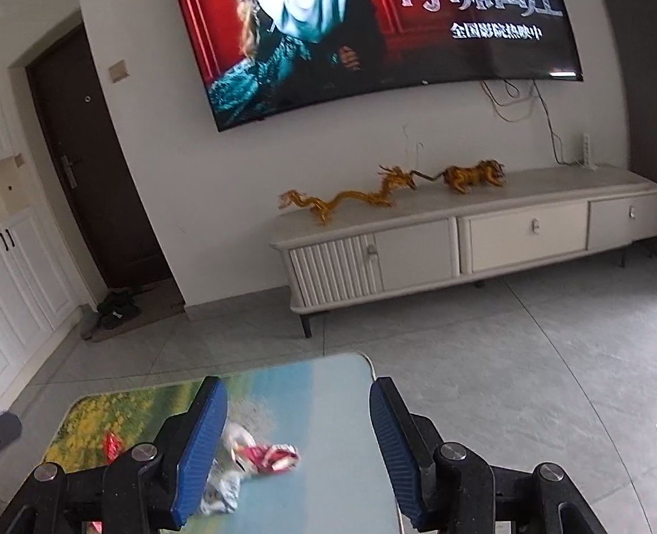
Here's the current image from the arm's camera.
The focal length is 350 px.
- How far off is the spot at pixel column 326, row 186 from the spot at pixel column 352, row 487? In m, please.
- roughly 1.177 m
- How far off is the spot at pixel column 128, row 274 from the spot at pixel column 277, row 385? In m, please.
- roughly 2.235 m
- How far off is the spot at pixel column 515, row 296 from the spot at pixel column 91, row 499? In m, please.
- roughly 1.441 m
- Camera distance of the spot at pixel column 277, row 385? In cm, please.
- roughly 47.6 cm
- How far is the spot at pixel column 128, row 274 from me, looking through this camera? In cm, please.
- roughly 223.3 cm
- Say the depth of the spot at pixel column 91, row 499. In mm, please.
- roughly 53 mm
